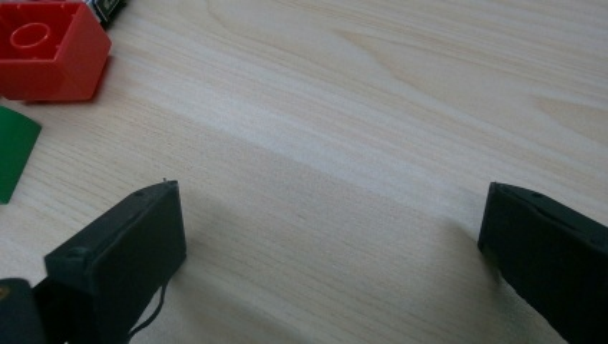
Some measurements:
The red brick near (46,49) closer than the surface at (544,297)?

No

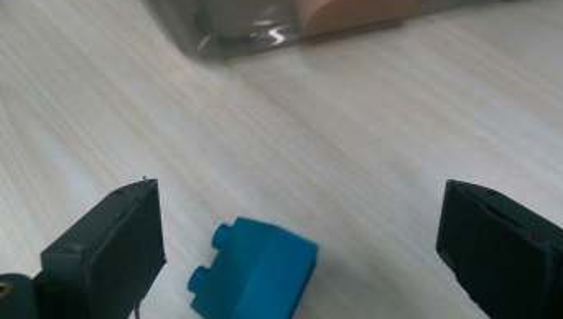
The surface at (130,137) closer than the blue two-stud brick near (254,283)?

No

